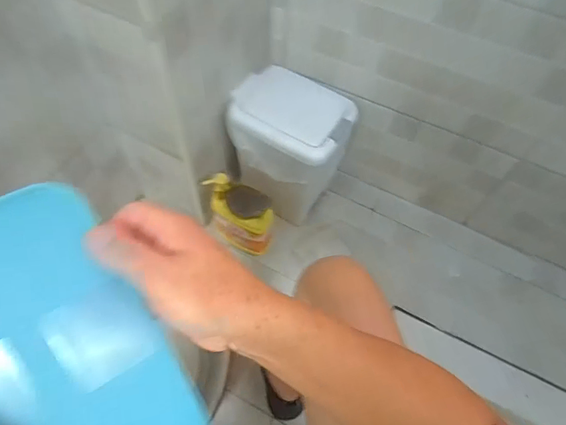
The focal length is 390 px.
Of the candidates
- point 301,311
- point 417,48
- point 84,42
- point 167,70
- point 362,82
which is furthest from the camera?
point 362,82

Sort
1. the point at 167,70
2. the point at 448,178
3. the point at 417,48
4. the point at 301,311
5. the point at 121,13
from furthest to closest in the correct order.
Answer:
the point at 448,178 > the point at 417,48 > the point at 167,70 > the point at 121,13 > the point at 301,311

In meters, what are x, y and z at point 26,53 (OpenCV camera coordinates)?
(-0.416, -0.258, 0.631)

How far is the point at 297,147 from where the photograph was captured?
807mm

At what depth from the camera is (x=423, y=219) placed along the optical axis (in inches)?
42.86

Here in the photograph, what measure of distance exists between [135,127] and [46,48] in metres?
0.222

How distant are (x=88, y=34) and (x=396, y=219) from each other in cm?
85.8

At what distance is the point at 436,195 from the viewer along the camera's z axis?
1086 mm

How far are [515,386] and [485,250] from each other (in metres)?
0.339

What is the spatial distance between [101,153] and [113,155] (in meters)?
0.037

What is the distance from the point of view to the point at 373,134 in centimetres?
100.3

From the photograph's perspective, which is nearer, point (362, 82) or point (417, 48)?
point (417, 48)

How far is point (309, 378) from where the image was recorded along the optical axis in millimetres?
290

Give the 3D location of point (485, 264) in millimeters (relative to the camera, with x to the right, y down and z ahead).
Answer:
(550, 142, 1058)

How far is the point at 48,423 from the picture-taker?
0.867 feet

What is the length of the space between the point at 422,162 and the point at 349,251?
0.303 m

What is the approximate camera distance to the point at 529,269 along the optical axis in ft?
3.483

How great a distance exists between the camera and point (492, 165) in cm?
93.6

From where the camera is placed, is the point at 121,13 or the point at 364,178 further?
the point at 364,178

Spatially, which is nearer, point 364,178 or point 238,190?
point 238,190

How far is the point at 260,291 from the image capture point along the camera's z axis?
0.862 ft

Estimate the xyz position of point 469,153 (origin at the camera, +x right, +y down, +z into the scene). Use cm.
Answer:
(45.3, -14.3, 94.7)

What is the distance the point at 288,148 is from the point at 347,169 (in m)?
0.324
